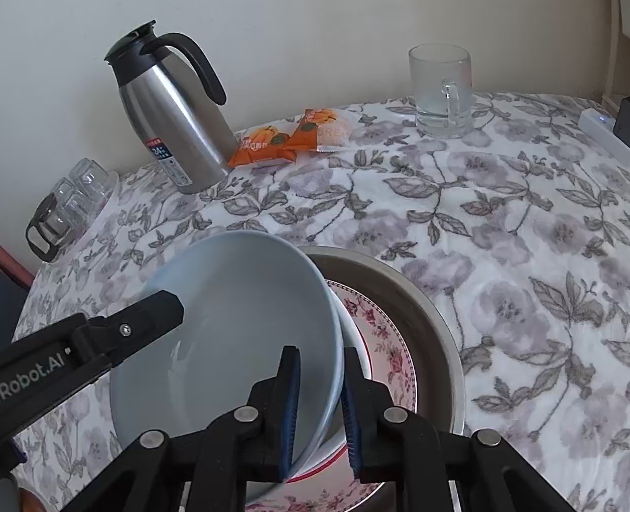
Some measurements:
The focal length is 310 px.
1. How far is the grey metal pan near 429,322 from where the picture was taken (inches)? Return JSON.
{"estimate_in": 7.2}
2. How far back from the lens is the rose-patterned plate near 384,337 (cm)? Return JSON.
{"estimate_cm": 19.8}
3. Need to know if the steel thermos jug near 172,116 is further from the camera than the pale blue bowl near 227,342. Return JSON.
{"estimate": true}
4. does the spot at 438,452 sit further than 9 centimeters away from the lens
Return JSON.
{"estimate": false}
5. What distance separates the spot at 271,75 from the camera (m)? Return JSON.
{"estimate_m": 0.471}
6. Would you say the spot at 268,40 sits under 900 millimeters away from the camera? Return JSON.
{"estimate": true}
